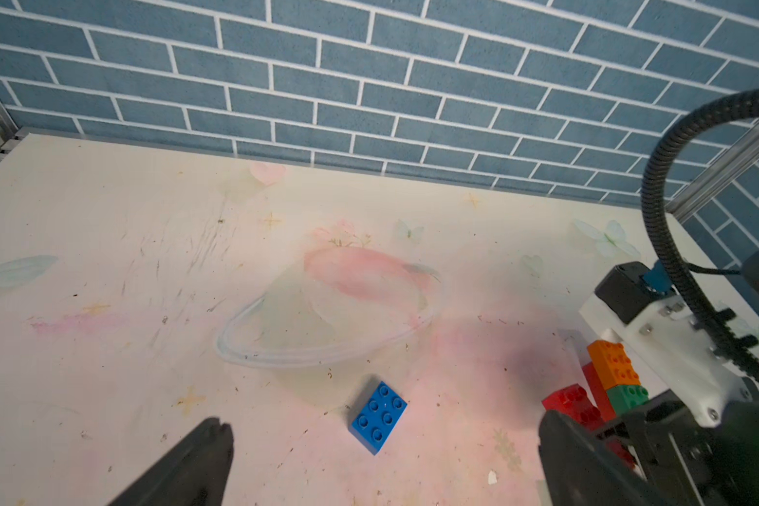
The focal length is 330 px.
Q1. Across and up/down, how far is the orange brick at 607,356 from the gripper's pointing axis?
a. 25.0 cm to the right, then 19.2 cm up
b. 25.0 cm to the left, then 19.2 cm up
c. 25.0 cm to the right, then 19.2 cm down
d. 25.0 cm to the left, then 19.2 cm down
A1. c. 25.0 cm to the right, then 19.2 cm down

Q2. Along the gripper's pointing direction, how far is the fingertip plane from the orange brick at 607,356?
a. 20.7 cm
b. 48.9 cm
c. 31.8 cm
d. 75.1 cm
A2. a. 20.7 cm

